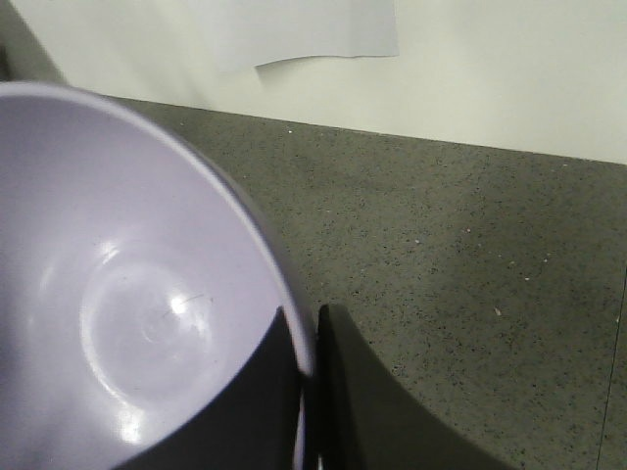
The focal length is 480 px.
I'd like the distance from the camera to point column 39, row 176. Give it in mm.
138 millimetres.
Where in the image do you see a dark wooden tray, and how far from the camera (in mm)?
No dark wooden tray visible.
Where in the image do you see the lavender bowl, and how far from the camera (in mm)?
column 119, row 295, 156 millimetres
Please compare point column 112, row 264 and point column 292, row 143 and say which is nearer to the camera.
Point column 112, row 264.
